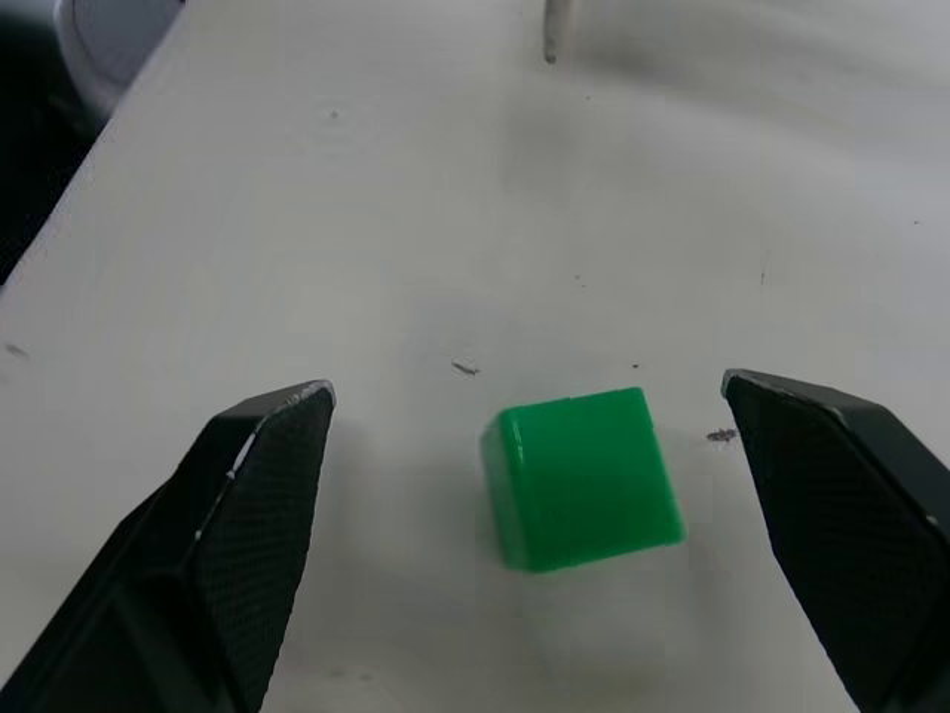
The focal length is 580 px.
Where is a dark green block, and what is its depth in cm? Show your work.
Pixel: (579, 483)
Endpoints: (563, 400), (597, 558)
Span in the image = √((597 - 563)² + (558 - 400)²) = 162 px
Physical span ≈ 2.6 cm
Depth = focal length × physical span / span in the image = 580 × 2.6 / 162 = 9.3 cm
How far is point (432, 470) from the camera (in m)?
0.119
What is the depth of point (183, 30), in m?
0.152
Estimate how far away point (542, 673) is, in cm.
10.1
